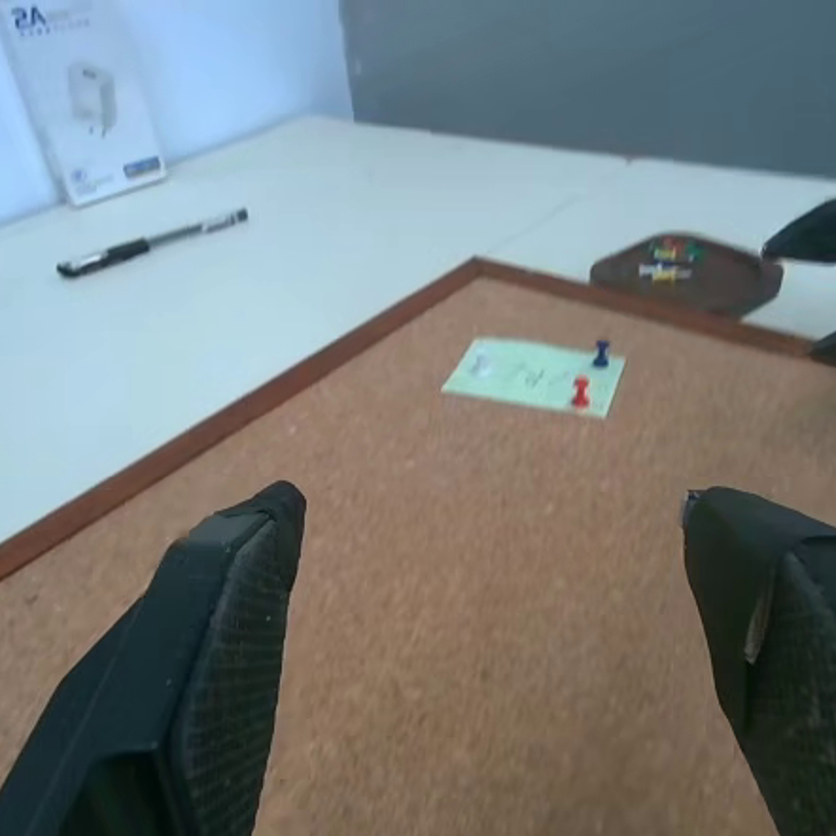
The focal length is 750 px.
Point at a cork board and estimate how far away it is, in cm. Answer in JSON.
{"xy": [500, 729], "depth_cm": 20.2}
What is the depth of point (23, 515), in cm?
30.8
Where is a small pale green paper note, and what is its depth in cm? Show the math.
Position in the image: (517, 371)
Edge pixels: (460, 363), (615, 387)
Size in pixels = √((615 - 460)² + (387 - 363)²) = 157 px
Physical size ≈ 7.4 cm
Depth = focal length · physical size / size in pixels = 750 · 7.4 / 157 = 35.4 cm
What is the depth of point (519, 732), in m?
0.201
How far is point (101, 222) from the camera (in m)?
0.605
